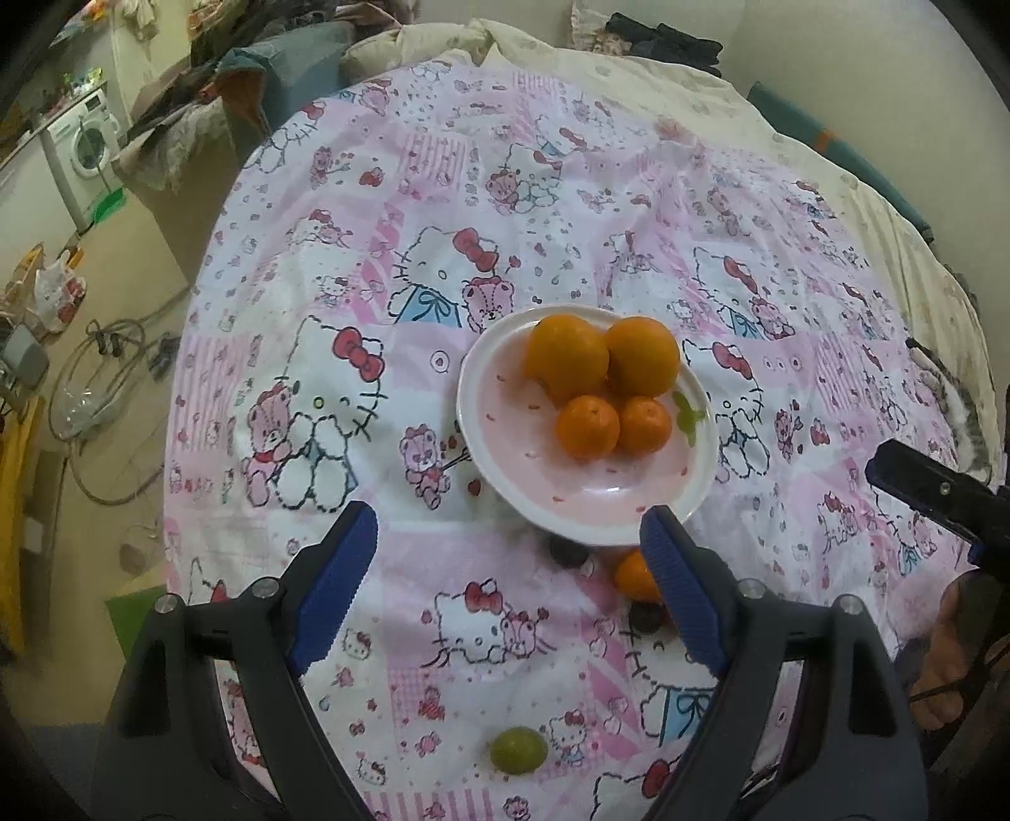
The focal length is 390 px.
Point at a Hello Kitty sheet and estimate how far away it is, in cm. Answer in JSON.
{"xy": [433, 201], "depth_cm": 37.8}
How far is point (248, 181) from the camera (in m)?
0.273
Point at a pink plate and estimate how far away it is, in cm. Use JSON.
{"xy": [598, 503], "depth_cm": 25.1}
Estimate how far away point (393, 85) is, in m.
0.392
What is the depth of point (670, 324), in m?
0.338
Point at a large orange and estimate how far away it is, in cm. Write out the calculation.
Location: (643, 348)
Opposite edges: (640, 316), (646, 396)
Size in the image = sqrt((646 - 640)^2 + (396 - 316)^2) = 80 px
Real size: about 5.9 cm
Depth = focal length * real size / size in the image = 390 * 5.9 / 80 = 28.8 cm
